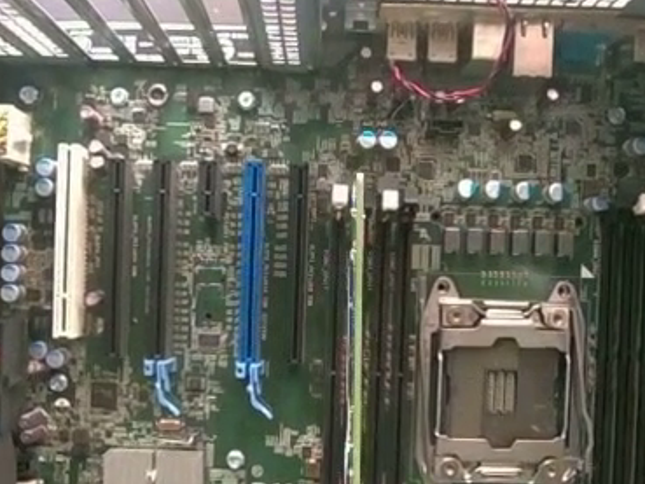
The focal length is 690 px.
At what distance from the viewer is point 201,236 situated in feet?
1.039

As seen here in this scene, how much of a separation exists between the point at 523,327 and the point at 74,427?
8.29 inches

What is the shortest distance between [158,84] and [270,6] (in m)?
0.097

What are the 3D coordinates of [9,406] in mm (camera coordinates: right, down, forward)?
(-137, 72, 295)

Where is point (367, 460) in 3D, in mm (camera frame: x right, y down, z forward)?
(21, 100, 309)

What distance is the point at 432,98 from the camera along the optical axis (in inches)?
12.49

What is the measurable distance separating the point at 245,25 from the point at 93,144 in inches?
3.75

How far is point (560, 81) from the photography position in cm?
32.1

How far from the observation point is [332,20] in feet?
0.993

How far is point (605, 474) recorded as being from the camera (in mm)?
309

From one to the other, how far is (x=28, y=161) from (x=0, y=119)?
0.092 ft

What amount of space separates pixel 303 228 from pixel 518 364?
11.6cm

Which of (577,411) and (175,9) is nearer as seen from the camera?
(175,9)

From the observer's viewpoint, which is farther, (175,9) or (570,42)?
(570,42)

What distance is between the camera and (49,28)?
10.86 inches

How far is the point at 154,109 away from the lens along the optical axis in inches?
12.59

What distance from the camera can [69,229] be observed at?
0.997 feet

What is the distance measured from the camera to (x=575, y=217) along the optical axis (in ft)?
1.043

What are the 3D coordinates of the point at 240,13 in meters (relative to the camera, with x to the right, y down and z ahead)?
(-0.029, -0.082, 0.252)

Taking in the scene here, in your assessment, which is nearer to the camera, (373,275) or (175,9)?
(175,9)

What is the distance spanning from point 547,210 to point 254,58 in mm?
149
